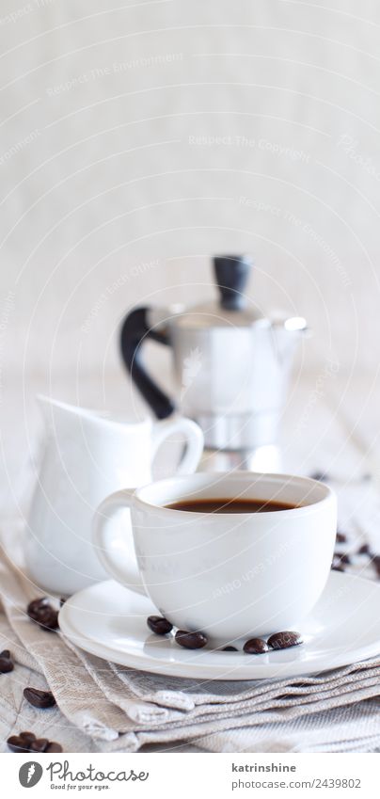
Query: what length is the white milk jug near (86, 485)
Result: About 9.6 cm
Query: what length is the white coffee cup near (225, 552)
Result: About 9.7 cm
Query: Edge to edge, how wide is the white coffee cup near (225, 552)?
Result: About 6.8 cm
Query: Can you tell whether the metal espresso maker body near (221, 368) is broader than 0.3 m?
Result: No
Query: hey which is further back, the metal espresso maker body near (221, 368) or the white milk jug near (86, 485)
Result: The metal espresso maker body
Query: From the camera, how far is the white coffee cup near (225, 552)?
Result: About 55.1 cm
